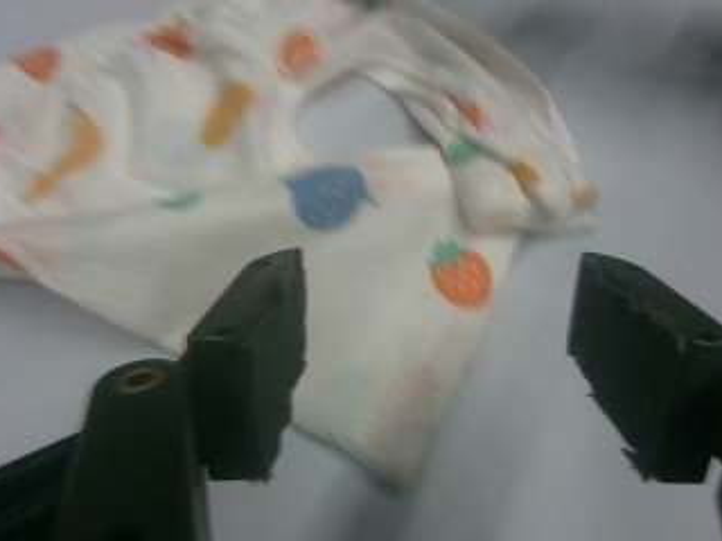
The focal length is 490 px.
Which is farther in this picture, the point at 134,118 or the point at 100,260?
the point at 134,118

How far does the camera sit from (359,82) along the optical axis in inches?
9.50

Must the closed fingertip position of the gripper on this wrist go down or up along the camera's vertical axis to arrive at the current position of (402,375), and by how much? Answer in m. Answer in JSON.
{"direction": "down", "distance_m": 0.027}

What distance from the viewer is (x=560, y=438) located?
0.497ft

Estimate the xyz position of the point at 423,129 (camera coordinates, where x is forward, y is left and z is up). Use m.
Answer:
(0.227, -0.029, 0.066)

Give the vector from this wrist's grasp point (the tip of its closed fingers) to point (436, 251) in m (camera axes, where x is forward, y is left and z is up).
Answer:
(0.076, -0.012, 0.015)

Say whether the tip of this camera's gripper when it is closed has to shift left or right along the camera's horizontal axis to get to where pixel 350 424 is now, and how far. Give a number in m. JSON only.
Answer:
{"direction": "left", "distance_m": 0.020}

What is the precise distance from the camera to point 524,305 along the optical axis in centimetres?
17.8

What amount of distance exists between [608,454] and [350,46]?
0.222 metres

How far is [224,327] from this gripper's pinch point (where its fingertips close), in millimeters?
55

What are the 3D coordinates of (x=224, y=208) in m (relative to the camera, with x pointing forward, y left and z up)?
(0.170, 0.046, 0.021)

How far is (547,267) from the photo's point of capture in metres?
0.188

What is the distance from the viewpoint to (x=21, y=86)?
21.5 cm

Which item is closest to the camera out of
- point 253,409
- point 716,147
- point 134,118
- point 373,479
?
point 253,409

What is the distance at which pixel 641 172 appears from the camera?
0.732ft

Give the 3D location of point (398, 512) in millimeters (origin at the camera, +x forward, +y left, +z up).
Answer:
(137, -11, -68)

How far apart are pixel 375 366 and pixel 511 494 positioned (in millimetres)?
56

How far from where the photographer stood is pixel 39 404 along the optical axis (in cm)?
14.8

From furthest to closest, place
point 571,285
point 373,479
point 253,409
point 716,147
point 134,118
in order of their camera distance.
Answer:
1. point 716,147
2. point 134,118
3. point 571,285
4. point 373,479
5. point 253,409

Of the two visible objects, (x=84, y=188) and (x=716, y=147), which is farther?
(x=716, y=147)

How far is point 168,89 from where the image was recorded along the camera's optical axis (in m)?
0.219

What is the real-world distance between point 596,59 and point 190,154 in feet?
0.754

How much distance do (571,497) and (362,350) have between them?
3.07 inches

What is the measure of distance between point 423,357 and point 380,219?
0.196 feet

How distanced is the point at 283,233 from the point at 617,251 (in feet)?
0.442

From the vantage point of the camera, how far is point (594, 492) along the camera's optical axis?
0.143 meters

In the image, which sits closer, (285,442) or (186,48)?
(285,442)
